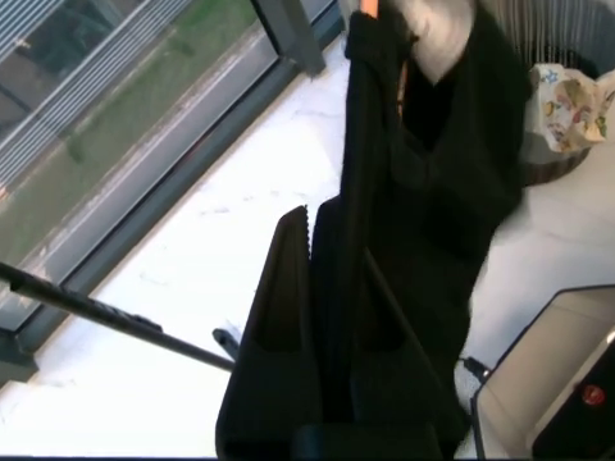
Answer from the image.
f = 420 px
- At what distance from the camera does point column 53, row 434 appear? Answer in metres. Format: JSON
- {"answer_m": 1.21}
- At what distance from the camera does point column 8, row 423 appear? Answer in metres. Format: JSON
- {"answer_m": 1.28}
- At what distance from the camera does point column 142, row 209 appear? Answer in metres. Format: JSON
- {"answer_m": 1.46}
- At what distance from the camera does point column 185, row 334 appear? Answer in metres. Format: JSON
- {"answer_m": 1.24}
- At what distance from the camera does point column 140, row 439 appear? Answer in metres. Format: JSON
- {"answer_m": 1.12}
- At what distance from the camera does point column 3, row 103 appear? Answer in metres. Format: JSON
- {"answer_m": 1.04}
